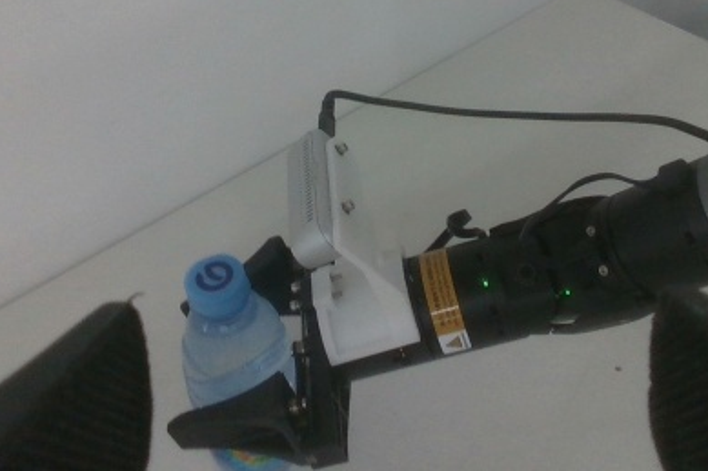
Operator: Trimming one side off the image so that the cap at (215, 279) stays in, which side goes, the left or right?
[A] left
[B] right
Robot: B
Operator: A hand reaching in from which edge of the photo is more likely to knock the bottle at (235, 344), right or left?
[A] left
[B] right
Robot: A
